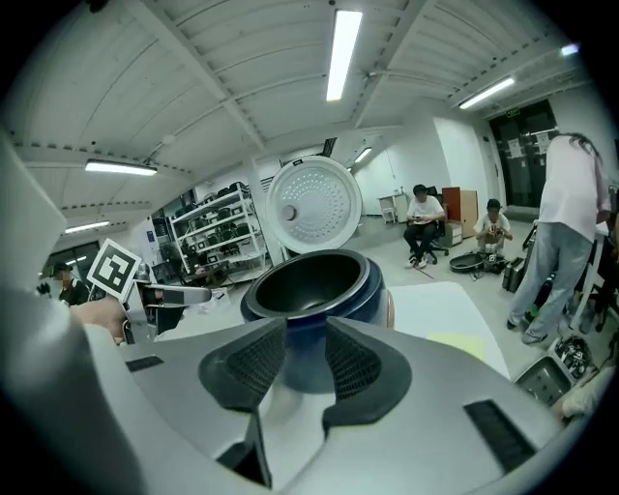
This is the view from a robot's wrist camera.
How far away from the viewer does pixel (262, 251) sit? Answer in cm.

266.0

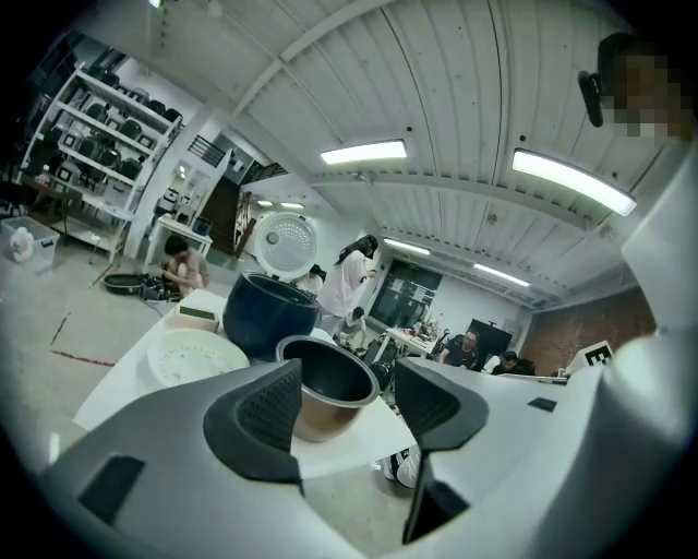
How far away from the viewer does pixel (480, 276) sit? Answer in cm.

369.3

